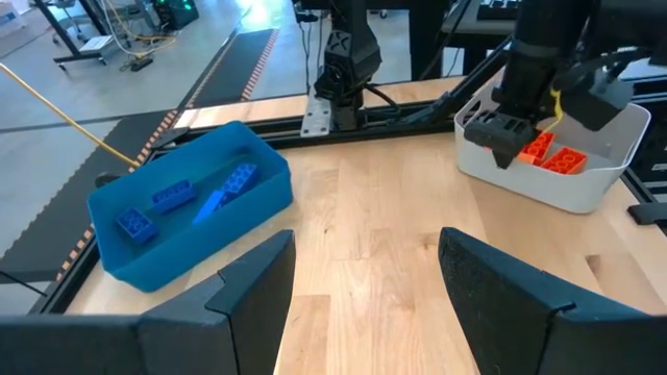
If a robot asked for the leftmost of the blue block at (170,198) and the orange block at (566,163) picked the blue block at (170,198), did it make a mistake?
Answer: no
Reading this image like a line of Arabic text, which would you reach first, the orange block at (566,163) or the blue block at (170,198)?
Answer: the orange block
